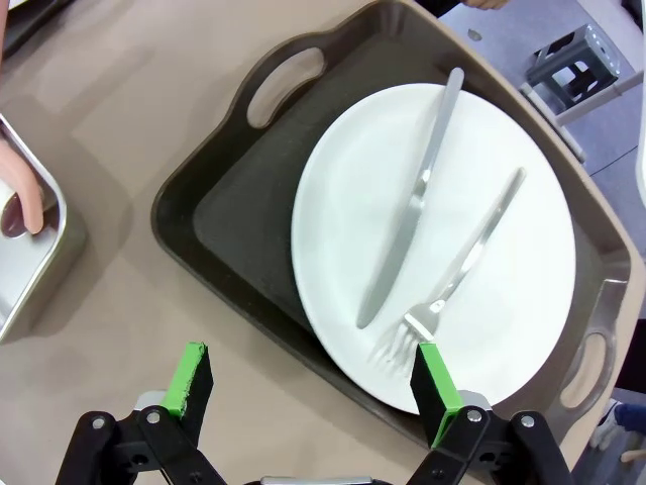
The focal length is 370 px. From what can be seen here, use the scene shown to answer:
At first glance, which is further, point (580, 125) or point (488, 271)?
point (580, 125)

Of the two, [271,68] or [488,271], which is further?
[488,271]

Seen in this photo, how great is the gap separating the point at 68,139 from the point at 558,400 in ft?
1.63

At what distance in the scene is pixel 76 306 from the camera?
0.705 ft

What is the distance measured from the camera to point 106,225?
0.23 meters

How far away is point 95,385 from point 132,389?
3.0 cm

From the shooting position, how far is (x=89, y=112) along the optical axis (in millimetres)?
230

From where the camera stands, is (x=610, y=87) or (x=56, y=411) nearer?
(x=56, y=411)

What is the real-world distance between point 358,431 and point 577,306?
0.824ft

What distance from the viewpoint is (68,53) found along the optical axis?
229 millimetres

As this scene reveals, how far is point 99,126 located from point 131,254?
10.4cm

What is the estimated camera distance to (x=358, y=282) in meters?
0.24

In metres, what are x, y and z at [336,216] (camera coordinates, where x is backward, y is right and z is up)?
(-0.241, 0.008, 0.021)

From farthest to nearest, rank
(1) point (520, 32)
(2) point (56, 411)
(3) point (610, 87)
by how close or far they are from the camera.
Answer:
(1) point (520, 32), (3) point (610, 87), (2) point (56, 411)

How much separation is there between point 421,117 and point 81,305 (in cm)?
28.6

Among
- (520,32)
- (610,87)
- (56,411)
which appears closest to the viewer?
(56,411)

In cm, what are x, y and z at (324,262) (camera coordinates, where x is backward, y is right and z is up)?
(-23.5, 0.0, -0.9)

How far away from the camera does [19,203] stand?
174 mm

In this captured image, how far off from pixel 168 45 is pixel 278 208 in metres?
0.17

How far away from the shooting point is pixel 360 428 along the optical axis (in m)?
0.25

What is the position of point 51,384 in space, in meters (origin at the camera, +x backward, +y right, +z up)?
(-0.203, -0.200, -0.100)

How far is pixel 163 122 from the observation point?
9.55 inches

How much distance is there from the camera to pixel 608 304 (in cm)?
30.8
